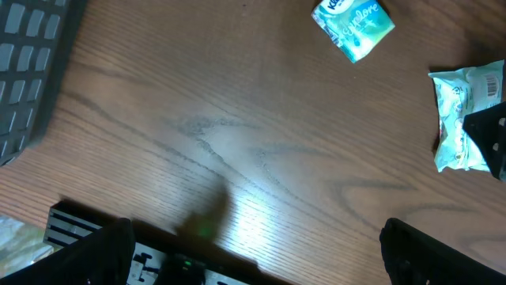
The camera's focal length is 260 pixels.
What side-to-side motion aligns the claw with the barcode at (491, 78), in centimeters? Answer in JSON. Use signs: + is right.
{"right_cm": 27.9}
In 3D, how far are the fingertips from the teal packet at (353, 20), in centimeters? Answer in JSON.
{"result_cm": 26.0}
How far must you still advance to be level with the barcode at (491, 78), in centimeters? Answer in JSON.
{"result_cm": 23.1}
